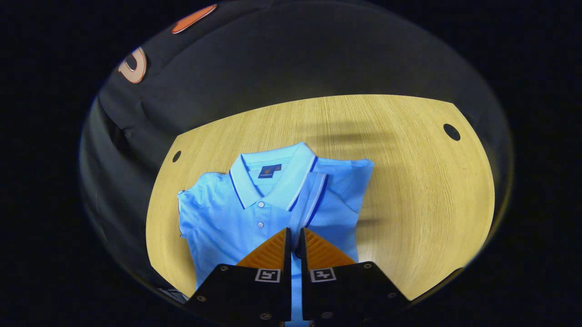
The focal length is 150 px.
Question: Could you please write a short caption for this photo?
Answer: A light blue polo shirt lies flat in front of a gripper.

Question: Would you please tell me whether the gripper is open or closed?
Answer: Closed, or nearly so

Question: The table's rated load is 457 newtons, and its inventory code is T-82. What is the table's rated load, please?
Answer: The table's rated load is 457 newtons.

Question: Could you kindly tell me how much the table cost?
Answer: I'm afraid the photo can't show what the table cost.

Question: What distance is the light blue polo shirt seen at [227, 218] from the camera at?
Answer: Depth: 22.9cm.

